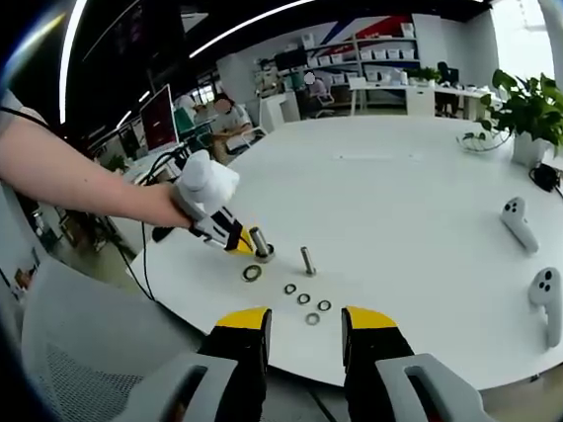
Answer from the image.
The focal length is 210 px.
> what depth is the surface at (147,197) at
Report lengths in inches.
Roughly 9.7 inches from the viewpoint.
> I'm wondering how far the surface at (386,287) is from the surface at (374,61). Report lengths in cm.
They're about 596.0 centimetres apart.
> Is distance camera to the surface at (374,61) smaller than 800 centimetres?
yes
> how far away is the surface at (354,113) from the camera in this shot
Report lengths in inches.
It's 122.8 inches away.
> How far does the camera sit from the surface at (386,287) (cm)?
25.8 centimetres or so.
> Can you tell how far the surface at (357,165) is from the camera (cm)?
It's roughly 56.9 centimetres from the lens.
